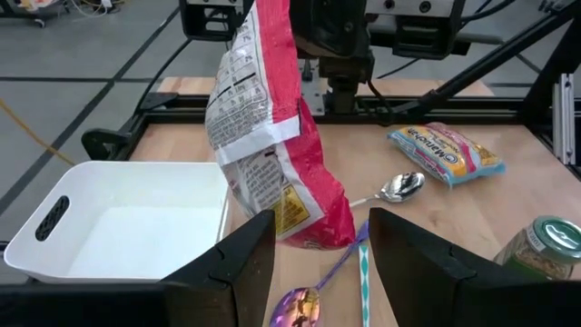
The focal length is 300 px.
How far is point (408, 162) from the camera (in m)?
0.481
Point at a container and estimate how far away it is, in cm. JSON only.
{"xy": [130, 217], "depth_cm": 39.0}
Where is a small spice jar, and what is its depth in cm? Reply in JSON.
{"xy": [541, 252], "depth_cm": 26.0}
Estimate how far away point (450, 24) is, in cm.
16.8
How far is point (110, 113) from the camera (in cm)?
202.2
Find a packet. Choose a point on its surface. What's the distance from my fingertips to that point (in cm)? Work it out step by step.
Where the fingertips would meet: at (320, 217), depth ≈ 11.0 cm
Packet: at (260, 127), depth ≈ 10.8 cm
Ahead = object depth - fingertip depth = 10.8 - 11.0 = -0.2 cm
Right of the fingertips ≈ -2.2 cm
Down from the fingertips ≈ -3.3 cm
Straight-line distance = √(ahead² + right² + down²) = √((-0.2)² + (-2.2)² + (-3.3)²) = 4.0 cm
